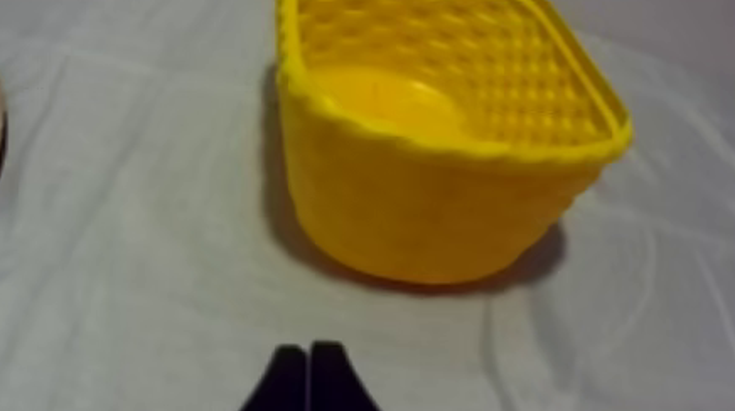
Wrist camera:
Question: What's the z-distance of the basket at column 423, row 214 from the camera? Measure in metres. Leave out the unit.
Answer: 0.285

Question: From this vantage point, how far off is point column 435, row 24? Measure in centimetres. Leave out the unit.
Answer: 44.1

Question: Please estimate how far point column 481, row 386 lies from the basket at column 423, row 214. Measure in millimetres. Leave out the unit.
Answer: 90

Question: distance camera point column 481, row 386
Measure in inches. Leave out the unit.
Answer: 11.9

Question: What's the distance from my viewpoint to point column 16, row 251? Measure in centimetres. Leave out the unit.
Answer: 28.8

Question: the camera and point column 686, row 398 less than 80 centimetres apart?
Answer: Yes.

